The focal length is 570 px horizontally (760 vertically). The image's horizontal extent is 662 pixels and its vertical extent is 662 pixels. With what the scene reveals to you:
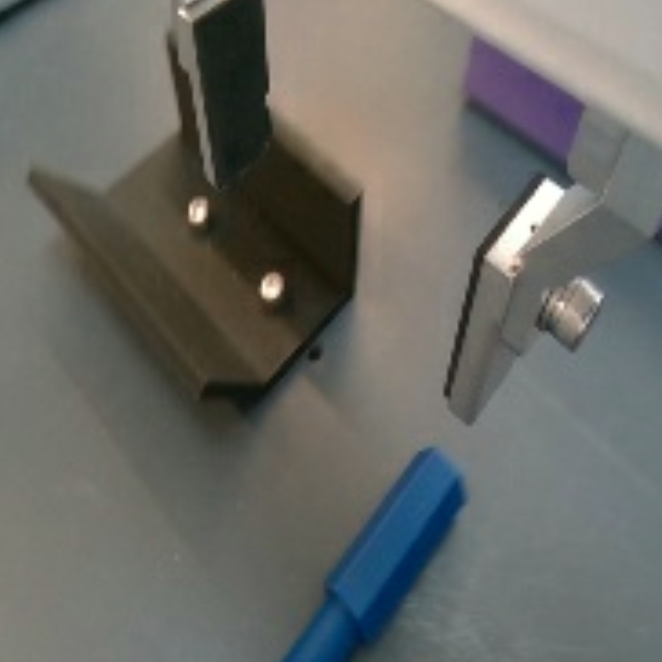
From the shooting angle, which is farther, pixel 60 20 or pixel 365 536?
pixel 60 20

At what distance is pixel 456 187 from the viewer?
0.974 ft

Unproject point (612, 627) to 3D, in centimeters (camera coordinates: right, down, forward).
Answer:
(10.1, 8.0, 20.1)

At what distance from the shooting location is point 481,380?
12.2cm

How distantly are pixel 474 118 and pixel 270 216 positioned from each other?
12.7cm

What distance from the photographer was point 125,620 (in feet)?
0.652

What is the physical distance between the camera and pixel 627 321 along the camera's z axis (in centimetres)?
26.1

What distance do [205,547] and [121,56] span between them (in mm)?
239

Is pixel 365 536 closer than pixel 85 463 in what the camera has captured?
Yes

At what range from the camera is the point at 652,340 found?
0.257 meters

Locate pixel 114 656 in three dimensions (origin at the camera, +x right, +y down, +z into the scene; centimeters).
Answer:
(-7.7, 8.7, 19.3)

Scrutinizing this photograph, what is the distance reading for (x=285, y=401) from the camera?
24.0 centimetres

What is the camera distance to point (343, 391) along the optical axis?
24.2 centimetres

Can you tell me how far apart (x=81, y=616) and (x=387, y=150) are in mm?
221

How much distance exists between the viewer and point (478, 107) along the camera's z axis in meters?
0.324

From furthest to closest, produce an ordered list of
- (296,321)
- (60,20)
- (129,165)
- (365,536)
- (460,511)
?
(60,20) > (129,165) > (296,321) > (460,511) > (365,536)

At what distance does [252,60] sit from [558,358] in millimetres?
162

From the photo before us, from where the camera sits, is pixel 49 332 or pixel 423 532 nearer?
pixel 423 532

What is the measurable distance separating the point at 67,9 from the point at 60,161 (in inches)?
4.21

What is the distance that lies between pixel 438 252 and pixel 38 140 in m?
0.220

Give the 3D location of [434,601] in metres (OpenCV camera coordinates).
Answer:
(0.038, 0.074, 0.204)

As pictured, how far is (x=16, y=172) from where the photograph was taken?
0.298 meters

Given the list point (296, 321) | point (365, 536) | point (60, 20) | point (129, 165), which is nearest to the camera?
point (365, 536)
